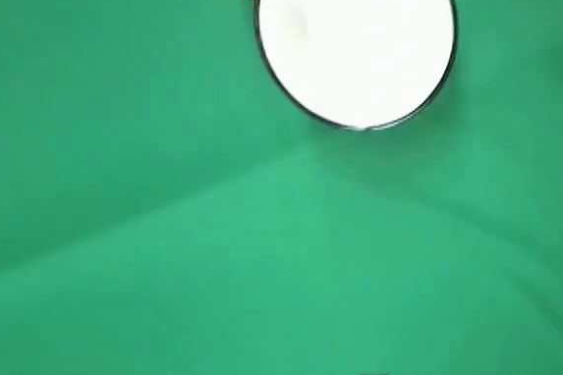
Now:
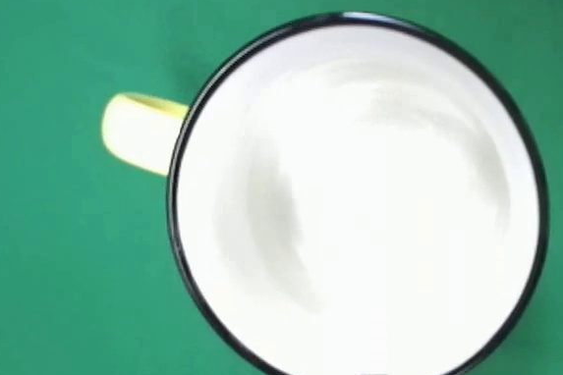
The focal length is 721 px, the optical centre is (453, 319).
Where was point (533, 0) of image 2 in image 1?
out of view
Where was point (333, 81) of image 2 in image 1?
out of view
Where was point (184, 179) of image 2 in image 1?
out of view
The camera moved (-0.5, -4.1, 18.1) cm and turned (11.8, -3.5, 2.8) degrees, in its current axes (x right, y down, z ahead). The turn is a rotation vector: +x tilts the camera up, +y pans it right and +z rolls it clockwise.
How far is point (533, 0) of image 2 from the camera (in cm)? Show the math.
Match in image 1: out of view, so can't triangulate
Depth ≈ 24.7 cm
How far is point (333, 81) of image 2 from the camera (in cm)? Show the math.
Match in image 1: out of view, so can't triangulate
Depth ≈ 18.7 cm
